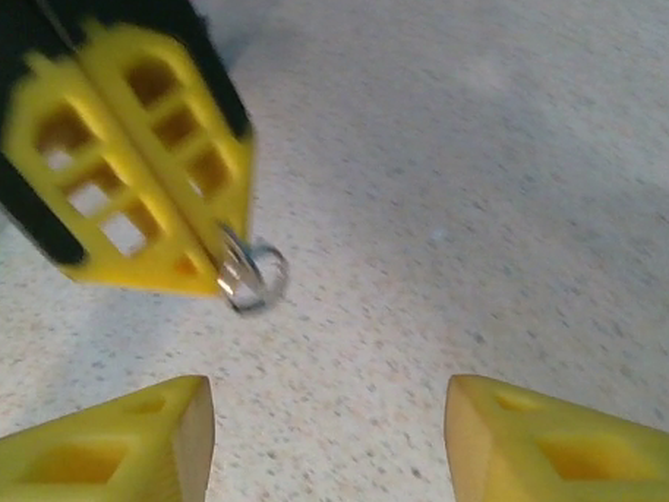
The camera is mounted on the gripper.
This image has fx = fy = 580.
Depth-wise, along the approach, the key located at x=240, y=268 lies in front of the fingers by 32 millimetres.
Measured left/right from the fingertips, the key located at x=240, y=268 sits 18 millimetres to the left.
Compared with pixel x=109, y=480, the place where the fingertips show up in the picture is higher.
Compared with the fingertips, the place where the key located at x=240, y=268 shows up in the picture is higher.
